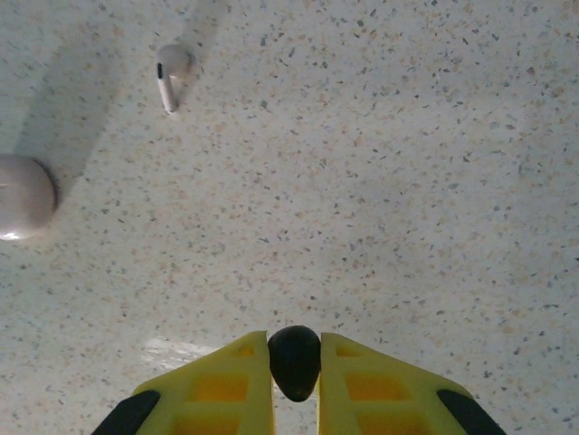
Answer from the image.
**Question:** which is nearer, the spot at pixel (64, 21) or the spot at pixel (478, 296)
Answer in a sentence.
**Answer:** The spot at pixel (478, 296) is closest.

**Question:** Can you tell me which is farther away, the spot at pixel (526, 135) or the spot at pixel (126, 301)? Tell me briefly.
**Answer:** the spot at pixel (126, 301)

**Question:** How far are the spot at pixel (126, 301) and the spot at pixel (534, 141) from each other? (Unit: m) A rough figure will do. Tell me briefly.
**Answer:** Around 0.22 m.

